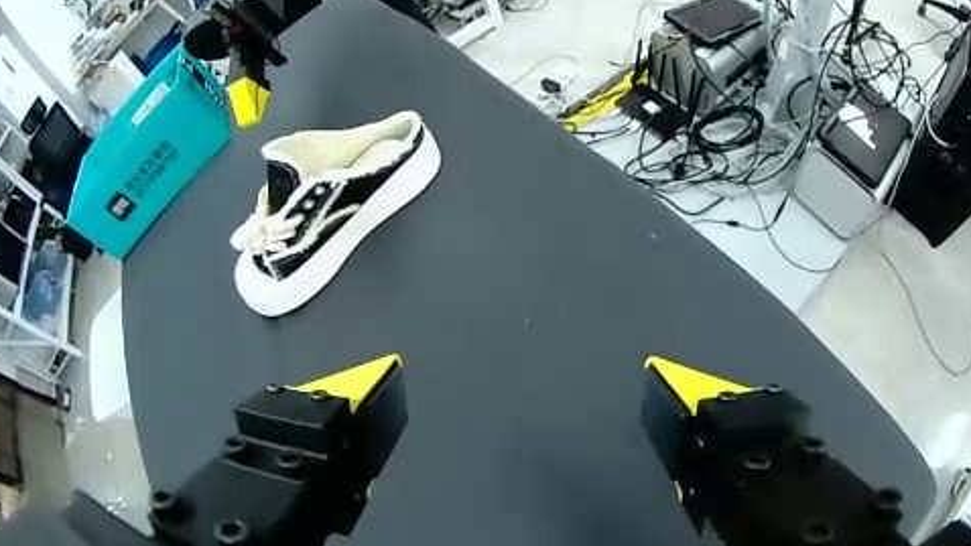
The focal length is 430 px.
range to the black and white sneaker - 13.4 inches
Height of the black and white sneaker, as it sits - 4.7 inches
